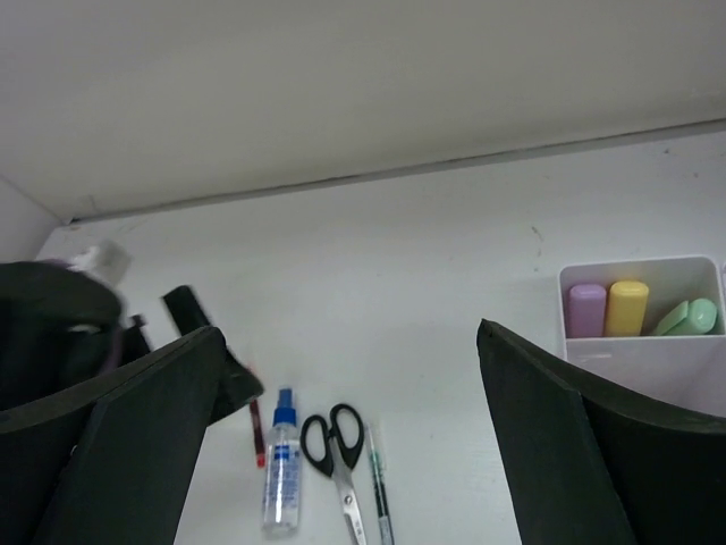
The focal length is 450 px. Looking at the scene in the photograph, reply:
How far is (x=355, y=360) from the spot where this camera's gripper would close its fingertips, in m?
0.332

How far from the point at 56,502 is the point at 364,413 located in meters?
0.384

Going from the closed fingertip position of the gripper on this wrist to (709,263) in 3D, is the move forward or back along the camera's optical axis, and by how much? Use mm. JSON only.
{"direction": "forward", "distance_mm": 136}

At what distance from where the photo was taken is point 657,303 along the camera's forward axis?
31.5 cm

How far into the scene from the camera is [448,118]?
22.20 inches

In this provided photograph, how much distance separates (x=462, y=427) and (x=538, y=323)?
0.413 ft

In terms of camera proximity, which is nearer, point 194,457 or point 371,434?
point 194,457

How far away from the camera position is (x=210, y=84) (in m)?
0.563

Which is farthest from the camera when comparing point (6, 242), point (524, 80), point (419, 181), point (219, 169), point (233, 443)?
point (6, 242)

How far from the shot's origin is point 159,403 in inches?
4.06

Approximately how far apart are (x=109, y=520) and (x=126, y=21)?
582mm

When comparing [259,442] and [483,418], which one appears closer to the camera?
[483,418]

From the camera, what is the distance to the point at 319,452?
1.405 ft

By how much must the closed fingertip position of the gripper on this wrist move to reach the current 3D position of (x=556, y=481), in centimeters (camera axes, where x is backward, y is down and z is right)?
(5.9, 2.3, 4.4)

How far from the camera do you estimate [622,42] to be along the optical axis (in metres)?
0.461

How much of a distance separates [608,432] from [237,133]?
0.636m

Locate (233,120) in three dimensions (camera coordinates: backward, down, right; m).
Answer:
(-0.608, -0.210, -0.180)

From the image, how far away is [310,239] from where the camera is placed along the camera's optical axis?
59.8 centimetres

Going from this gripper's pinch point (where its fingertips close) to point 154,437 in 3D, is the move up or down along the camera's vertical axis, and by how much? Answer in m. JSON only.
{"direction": "down", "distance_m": 0.017}

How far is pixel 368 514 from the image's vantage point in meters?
0.385

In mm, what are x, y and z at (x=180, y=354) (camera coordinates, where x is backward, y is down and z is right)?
(-116, 20, -48)

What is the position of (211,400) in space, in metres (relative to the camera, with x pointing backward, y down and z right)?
(-0.138, 0.038, -0.047)

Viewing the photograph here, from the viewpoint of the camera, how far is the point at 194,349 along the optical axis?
125 millimetres

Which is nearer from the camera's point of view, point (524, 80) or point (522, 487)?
point (522, 487)

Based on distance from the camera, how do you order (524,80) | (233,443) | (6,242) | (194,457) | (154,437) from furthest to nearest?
(6,242) > (524,80) > (233,443) > (194,457) > (154,437)

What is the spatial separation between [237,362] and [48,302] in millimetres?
185

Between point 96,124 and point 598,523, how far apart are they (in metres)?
0.757
